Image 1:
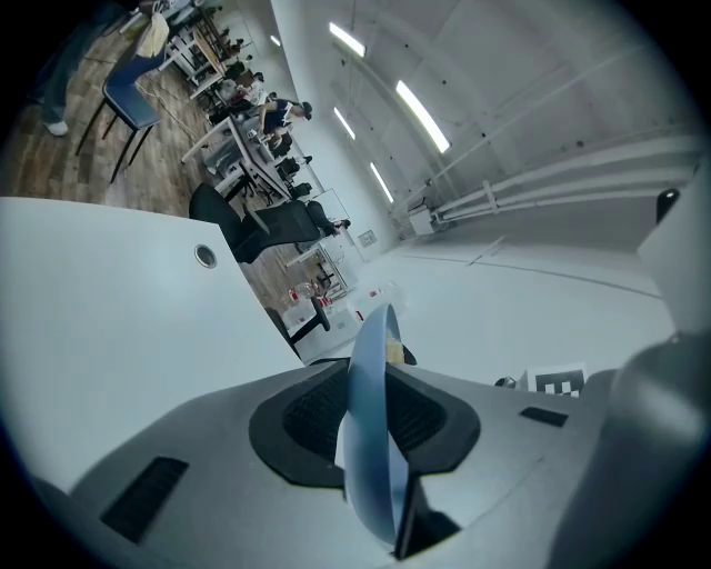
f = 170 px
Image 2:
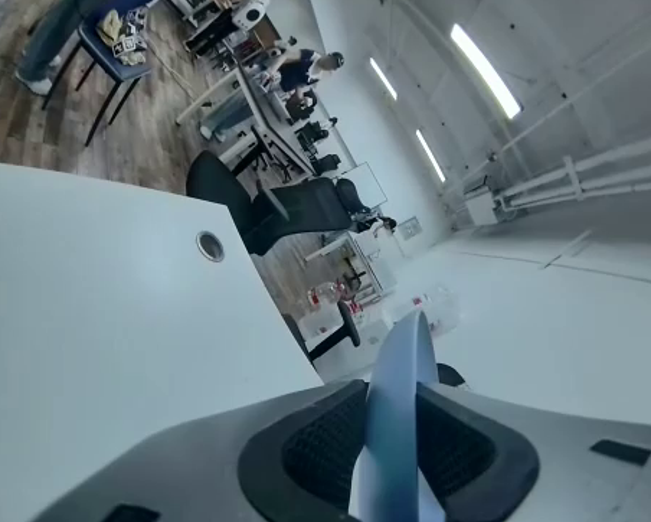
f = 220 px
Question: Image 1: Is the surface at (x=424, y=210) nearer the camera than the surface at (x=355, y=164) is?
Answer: yes

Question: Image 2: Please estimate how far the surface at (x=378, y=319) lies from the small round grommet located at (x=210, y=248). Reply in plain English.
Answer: The estimated distance from the small round grommet located at (x=210, y=248) to the surface at (x=378, y=319) is 1.14 metres.

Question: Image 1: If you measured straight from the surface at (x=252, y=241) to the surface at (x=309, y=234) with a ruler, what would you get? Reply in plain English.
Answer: Going straight from the surface at (x=252, y=241) to the surface at (x=309, y=234) covers 0.41 metres.

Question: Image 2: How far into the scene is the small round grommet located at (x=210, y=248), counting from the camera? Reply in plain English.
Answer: The camera sees the small round grommet located at (x=210, y=248) at a depth of 0.41 metres.

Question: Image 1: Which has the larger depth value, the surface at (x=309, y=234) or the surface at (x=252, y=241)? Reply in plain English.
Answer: Of the two, the surface at (x=309, y=234) and the surface at (x=252, y=241), the farther is the surface at (x=309, y=234).

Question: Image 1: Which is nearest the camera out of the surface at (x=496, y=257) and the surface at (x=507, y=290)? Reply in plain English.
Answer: Checking the surface at (x=496, y=257) against the surface at (x=507, y=290), the one with less depth is the surface at (x=507, y=290).

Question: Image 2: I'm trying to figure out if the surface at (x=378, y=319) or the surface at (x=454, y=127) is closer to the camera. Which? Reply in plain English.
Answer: Comparing the surface at (x=378, y=319) with the surface at (x=454, y=127), the nearer to the camera is the surface at (x=378, y=319).

